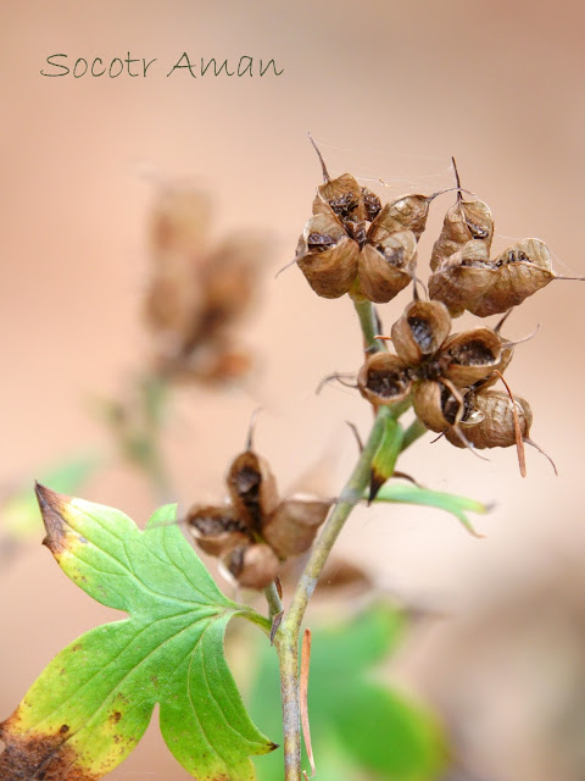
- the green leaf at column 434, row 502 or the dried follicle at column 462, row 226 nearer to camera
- Looks like the dried follicle.
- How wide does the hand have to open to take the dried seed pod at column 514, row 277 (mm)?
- 7 mm
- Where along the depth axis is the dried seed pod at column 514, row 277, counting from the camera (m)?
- Estimated at 0.185 m.
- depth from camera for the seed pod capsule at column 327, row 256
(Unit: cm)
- About 18.0 cm from the camera.
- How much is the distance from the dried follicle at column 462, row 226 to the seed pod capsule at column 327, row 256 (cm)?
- Estimated: 2.1 cm.
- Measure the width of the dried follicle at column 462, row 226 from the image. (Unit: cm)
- The dried follicle at column 462, row 226: about 0.7 cm.
